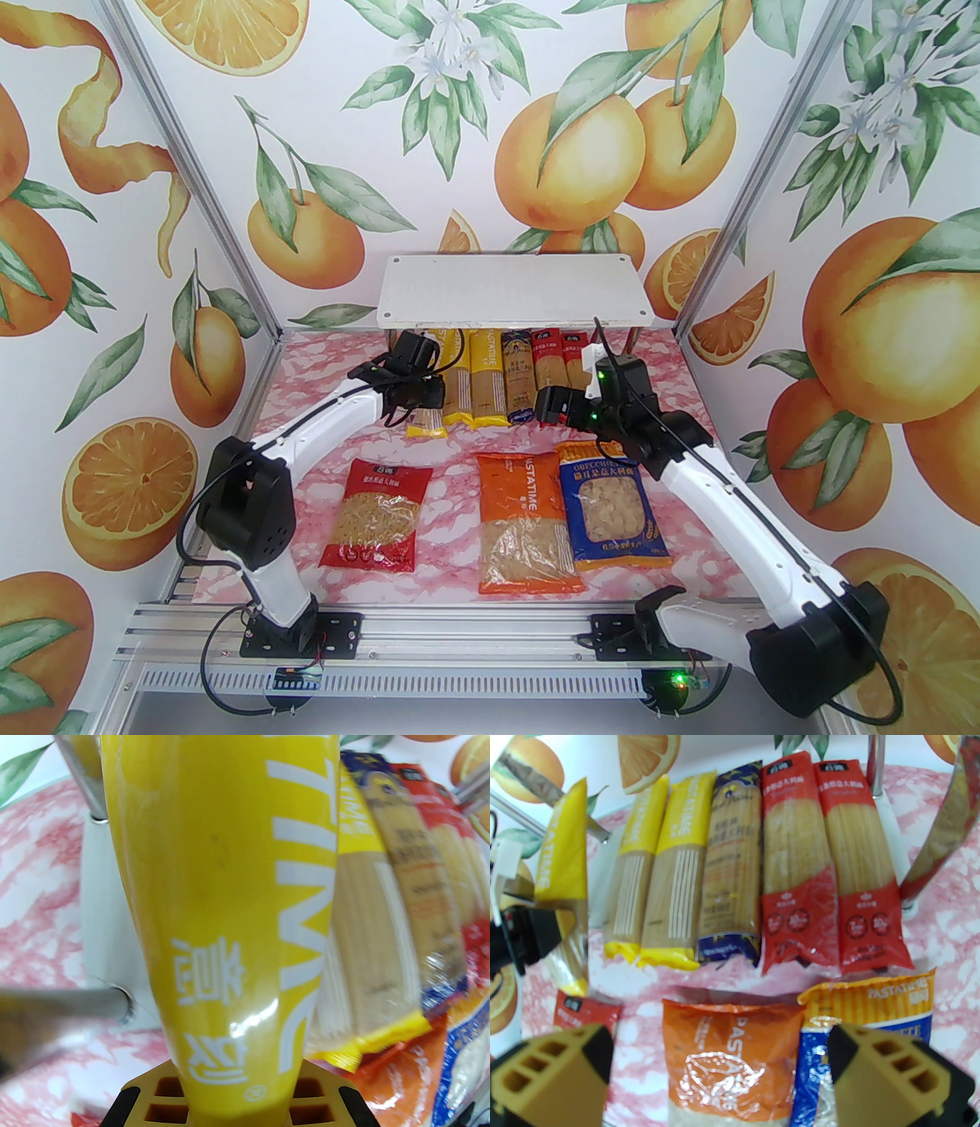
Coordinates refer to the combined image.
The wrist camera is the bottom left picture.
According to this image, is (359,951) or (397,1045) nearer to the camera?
(359,951)

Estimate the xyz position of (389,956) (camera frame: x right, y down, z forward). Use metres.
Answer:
(0.106, 0.017, 0.156)

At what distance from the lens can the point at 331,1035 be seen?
0.134 metres

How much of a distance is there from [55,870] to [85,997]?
0.208 meters

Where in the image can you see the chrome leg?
(92,785)

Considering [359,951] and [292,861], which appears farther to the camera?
[359,951]

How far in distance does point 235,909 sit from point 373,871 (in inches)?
6.55

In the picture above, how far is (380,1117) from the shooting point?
18.3 centimetres

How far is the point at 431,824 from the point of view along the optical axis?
0.632 feet

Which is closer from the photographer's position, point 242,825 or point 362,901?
point 242,825

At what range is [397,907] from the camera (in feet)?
0.539

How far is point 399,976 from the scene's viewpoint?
0.155 meters

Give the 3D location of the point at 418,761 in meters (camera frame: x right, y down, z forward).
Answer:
(0.370, -0.352, 0.321)

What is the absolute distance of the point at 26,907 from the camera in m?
0.215

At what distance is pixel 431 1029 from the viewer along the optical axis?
225mm

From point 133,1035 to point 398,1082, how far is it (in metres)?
0.274

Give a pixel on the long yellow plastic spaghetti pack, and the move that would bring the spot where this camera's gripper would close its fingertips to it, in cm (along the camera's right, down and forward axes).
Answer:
(214, 888), offset (0.2, -5.2, -5.3)

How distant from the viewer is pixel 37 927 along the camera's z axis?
214mm

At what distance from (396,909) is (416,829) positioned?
0.094 m
